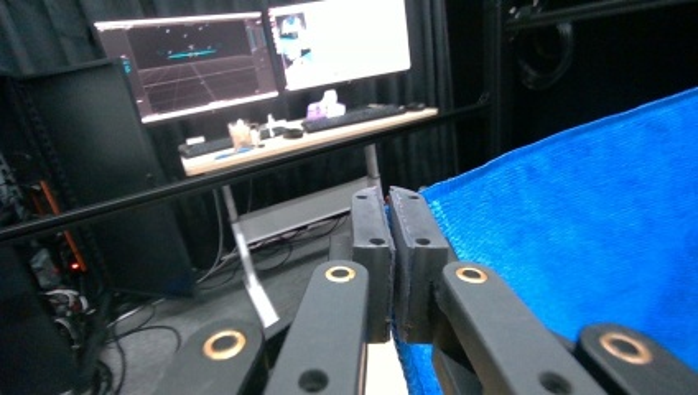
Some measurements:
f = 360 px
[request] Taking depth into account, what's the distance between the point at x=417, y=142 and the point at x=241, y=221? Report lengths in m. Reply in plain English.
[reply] approx 1.38 m
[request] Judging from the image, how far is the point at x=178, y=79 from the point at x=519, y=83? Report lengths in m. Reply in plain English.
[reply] Best guess: 1.35 m.
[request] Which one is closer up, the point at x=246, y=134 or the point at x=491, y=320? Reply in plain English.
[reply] The point at x=491, y=320, by the look of it.
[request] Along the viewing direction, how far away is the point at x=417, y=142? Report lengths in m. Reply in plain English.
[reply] Looks like 2.49 m.
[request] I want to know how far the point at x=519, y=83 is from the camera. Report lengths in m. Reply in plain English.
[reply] About 1.45 m.
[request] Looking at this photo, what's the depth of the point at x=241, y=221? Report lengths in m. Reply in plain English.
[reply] The camera is 1.65 m from the point at x=241, y=221.
